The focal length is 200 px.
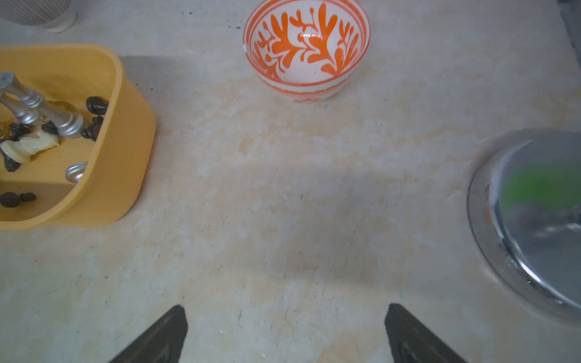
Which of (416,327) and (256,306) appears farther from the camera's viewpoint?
(256,306)

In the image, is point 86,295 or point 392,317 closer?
point 392,317

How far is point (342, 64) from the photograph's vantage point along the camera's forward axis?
0.698 ft

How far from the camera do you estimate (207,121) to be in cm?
23.5

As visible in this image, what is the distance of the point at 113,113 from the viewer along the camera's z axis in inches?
6.68

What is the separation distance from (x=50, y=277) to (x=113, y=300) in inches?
2.87

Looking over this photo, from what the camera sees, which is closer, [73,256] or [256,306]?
[256,306]

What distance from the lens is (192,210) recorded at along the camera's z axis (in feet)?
0.675

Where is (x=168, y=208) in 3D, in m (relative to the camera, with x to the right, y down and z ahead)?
(-0.122, 0.018, 0.208)

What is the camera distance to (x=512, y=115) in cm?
21.1

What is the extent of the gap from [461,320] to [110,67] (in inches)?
14.74

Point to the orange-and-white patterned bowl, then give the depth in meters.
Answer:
[306,46], 0.229 meters

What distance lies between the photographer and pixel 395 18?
0.847ft

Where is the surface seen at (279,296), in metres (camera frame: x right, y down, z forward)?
(-0.006, 0.087, 0.178)

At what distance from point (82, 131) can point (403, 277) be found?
1.185 ft

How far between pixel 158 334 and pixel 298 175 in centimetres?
15.9

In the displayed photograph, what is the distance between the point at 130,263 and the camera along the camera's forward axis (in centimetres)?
19.5

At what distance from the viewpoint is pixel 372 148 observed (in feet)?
0.692
